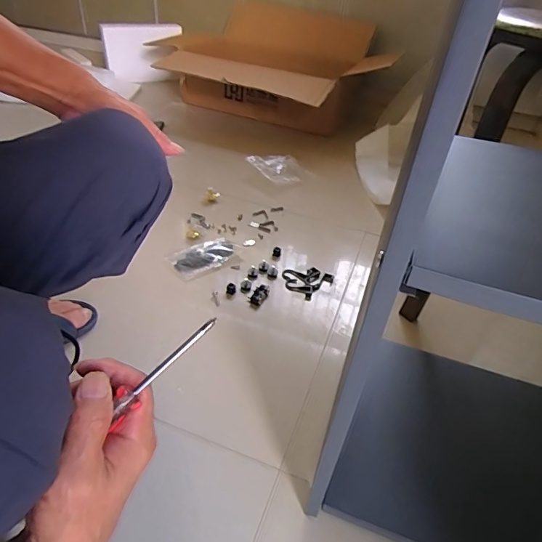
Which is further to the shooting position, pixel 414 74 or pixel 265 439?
pixel 414 74

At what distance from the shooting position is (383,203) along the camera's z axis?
3.514ft

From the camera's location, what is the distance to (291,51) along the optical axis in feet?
5.08

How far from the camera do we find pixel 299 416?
584 millimetres

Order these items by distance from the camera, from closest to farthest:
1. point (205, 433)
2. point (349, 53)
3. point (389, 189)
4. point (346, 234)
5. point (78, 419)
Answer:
point (78, 419)
point (205, 433)
point (346, 234)
point (389, 189)
point (349, 53)

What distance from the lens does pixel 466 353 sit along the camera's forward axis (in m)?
0.76

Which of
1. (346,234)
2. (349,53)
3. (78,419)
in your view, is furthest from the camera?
(349,53)

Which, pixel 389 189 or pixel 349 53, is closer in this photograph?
pixel 389 189

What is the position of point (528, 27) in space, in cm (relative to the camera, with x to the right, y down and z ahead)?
(32.4, -30.5, 52.4)

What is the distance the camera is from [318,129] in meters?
1.43

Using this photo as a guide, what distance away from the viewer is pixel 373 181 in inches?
43.93

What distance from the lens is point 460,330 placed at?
77.3 cm

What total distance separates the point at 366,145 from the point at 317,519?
102.7cm

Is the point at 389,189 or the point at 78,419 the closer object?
the point at 78,419

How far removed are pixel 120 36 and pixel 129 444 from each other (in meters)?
1.72

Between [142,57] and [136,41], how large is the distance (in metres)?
0.06

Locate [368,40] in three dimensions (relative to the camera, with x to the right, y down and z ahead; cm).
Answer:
(36.0, -85.0, 153.5)

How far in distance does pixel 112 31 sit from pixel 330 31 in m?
0.81

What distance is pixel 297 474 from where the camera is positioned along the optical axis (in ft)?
1.70

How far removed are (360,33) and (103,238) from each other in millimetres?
1507

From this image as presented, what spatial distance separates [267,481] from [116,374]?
308 millimetres

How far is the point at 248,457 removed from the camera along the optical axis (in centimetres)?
53.0

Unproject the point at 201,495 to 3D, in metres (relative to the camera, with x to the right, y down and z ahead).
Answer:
(-0.082, 0.267, 0.495)
